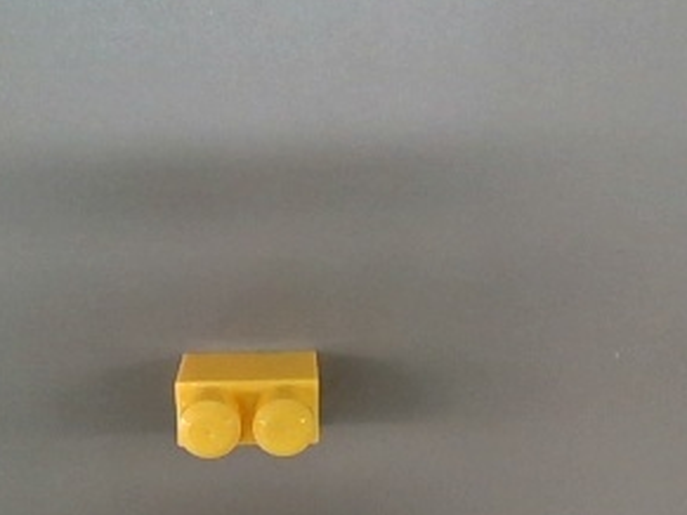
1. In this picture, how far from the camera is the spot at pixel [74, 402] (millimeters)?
Its depth is about 431 millimeters.
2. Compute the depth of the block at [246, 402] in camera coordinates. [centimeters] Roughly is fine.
I'd say 40 centimeters.
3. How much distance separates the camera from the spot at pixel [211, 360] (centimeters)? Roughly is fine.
Roughly 42 centimeters from the viewpoint.
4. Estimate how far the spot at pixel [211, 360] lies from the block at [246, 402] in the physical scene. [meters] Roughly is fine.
I get 0.03 meters.
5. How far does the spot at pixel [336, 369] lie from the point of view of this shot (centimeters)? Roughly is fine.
44 centimeters, roughly.
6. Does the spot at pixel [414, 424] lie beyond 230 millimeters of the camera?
Yes
